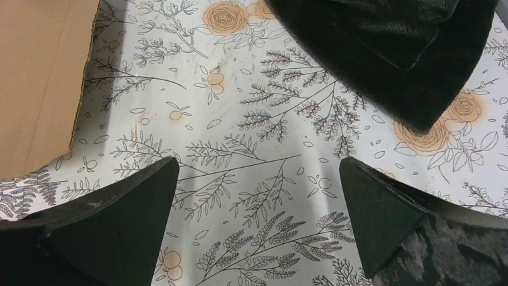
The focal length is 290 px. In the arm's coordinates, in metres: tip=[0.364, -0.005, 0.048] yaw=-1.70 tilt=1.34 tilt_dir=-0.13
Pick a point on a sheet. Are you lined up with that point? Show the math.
Sheet: pixel (208, 93)
Where the gripper would land if it went straight down: (258, 187)
Offset right in the image ≈ -0.039 m
Offset up in the image ≈ 0.072 m
Image right, in the arm's axes = (cos(yaw), sin(yaw)) = (cos(-1.70), sin(-1.70)) = (-0.129, -0.992)
Image up, in the arm's axes = (-sin(yaw), cos(yaw)) = (0.992, -0.129)
Move = offset right * image right + offset up * image up = -0.039 * (-0.129, -0.992) + 0.072 * (0.992, -0.129) = (0.076, 0.029) m
Target = tip + move = (0.364, -0.005) + (0.076, 0.029) = (0.440, 0.024) m
Distance to move = sqrt(0.076^2 + 0.029^2) = 0.081 m
Lined up (within 0.02 m)? 0.081 >= 0.02, so no
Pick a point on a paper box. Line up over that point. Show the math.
Paper box: pixel (33, 25)
Where the gripper would land if it went straight down: (258, 187)
Offset right in the image ≈ -0.196 m
Offset up in the image ≈ 0.141 m
Image right, in the arm's axes = (cos(yaw), sin(yaw)) = (cos(-1.70), sin(-1.70)) = (-0.129, -0.992)
Image up, in the arm's axes = (-sin(yaw), cos(yaw)) = (0.992, -0.129)
Move = offset right * image right + offset up * image up = -0.196 * (-0.129, -0.992) + 0.141 * (0.992, -0.129) = (0.165, 0.176) m
Target = tip + move = (0.364, -0.005) + (0.165, 0.176) = (0.529, 0.171) m
Distance to move = sqrt(0.165^2 + 0.176^2) = 0.241 m
Lined up before the move (within 0.02 m)? 0.241 >= 0.02, so no
